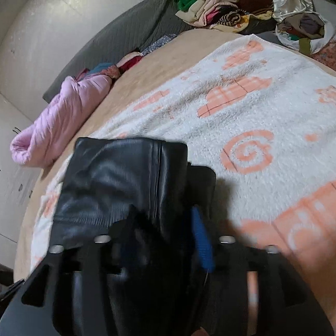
How far is point (250,177) from where the picture was taken? Tell me briefly. Close to 15 centimeters.
quick q: point (246,157) under 27 centimeters from the cam? Answer yes or no. yes
From this vantage point, how far off is point (265,171)? Answer in a sentence. That's 14 centimeters.
What distance separates point (207,109) from the camera? Tell me briefly. 25 centimeters.
